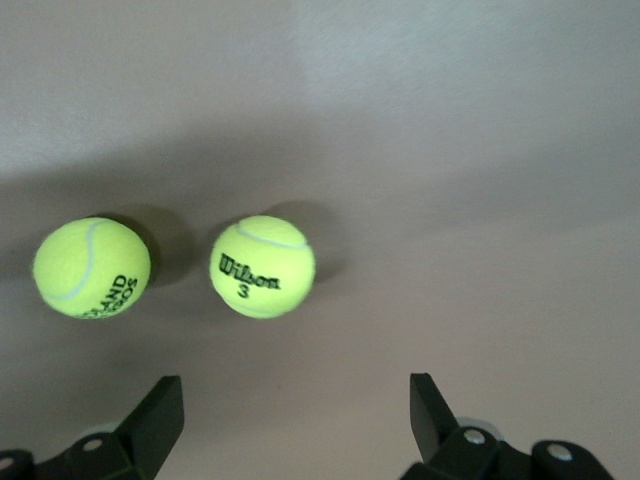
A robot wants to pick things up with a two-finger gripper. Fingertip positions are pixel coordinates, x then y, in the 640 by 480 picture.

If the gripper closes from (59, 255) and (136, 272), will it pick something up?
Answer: No

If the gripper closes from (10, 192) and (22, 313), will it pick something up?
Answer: No

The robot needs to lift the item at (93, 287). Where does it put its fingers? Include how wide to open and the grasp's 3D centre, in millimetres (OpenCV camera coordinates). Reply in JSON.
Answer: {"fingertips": [[46, 214], [146, 311]], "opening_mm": 88, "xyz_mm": [-150, 16, 257]}

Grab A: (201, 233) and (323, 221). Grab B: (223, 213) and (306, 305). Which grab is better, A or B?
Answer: B

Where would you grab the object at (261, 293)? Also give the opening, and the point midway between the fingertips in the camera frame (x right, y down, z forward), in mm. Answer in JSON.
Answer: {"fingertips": [[197, 246], [327, 279]], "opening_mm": 90, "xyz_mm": [-40, 15, 263]}

